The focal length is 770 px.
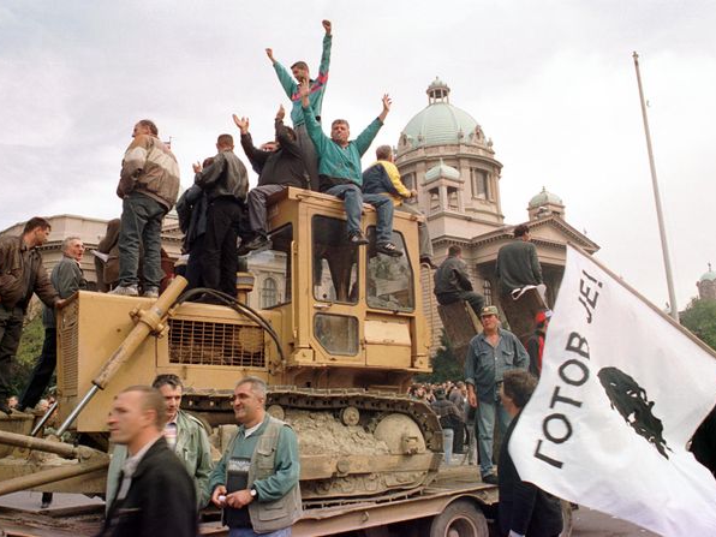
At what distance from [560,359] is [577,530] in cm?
564

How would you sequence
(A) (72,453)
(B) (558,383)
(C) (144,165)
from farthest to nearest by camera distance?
(C) (144,165) > (A) (72,453) > (B) (558,383)

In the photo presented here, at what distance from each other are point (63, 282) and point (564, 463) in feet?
19.9

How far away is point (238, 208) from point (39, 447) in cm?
323

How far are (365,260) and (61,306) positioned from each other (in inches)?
118

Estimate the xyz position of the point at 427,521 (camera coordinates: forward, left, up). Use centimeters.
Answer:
(786, -71, -259)

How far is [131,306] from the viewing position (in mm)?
6909

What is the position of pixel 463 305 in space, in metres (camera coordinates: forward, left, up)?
(11.20, -1.53, -0.54)

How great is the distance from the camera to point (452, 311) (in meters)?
11.4

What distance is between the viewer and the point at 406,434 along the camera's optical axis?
7.84 metres

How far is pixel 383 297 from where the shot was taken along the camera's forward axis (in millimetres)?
8200

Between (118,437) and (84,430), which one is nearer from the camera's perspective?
(118,437)

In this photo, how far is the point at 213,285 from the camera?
779 centimetres

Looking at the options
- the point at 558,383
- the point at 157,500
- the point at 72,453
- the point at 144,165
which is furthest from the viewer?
the point at 144,165

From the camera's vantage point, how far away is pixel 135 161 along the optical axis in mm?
7536

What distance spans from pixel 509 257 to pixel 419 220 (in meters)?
2.48

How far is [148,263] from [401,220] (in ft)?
9.14

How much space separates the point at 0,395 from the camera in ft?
23.8

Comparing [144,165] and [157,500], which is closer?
[157,500]

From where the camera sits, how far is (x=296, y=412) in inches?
290

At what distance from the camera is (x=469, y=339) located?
11.5 metres

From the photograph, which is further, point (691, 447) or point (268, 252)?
point (268, 252)

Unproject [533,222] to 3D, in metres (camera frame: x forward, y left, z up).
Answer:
(69.49, -15.93, 4.13)
